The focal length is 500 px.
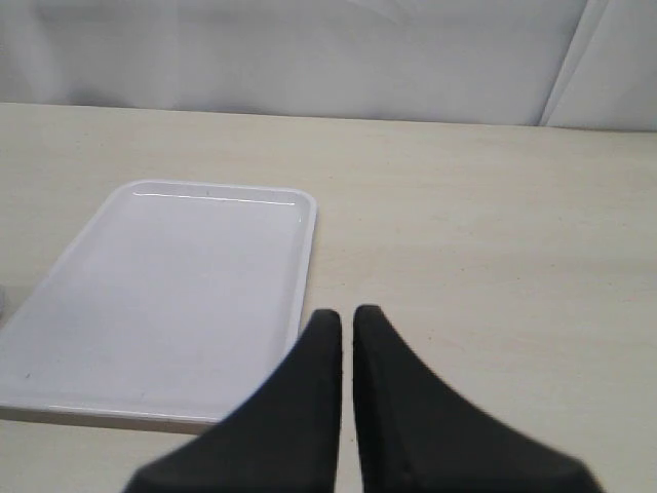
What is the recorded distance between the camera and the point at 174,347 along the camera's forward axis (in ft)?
1.212

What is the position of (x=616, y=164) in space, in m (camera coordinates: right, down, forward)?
(0.361, -0.077, 0.637)

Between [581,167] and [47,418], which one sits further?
[581,167]

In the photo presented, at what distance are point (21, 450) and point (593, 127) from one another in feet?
2.358

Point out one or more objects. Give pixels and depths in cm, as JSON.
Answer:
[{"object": "tray", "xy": [155, 289], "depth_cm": 41.7}]

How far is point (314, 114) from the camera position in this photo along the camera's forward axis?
0.714 meters

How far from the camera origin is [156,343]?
1.220 ft

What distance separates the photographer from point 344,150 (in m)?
0.639

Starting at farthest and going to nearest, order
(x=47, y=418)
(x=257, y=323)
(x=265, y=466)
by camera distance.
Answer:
1. (x=257, y=323)
2. (x=47, y=418)
3. (x=265, y=466)

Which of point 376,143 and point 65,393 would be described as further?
point 376,143

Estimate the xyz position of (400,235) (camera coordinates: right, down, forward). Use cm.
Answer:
(7.2, 0.9, 49.6)

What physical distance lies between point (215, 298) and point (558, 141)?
51.4 centimetres

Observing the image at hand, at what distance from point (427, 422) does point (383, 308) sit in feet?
1.144

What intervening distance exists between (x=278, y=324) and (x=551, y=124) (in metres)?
0.506

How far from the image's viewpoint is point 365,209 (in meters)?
0.531

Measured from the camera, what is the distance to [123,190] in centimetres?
52.4

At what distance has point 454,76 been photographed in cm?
66.1

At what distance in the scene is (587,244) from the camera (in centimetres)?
50.0
